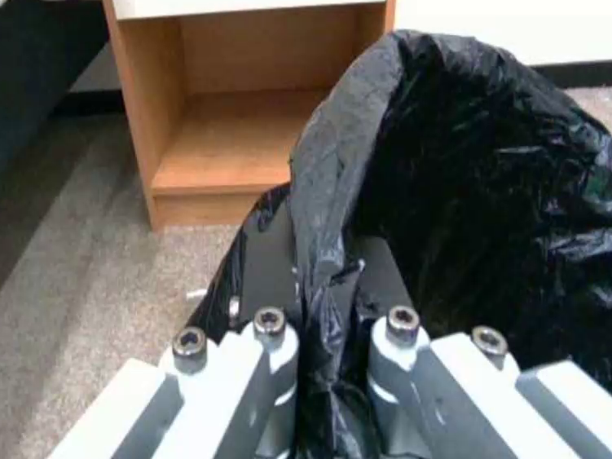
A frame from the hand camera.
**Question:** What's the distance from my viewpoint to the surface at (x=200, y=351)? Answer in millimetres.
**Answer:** 86 millimetres

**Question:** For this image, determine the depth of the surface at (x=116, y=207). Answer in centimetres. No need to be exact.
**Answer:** 73 centimetres

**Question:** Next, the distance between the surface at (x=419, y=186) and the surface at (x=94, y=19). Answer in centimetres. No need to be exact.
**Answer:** 70 centimetres

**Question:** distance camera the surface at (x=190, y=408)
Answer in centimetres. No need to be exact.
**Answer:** 7 centimetres

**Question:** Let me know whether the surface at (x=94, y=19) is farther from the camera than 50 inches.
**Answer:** Nope

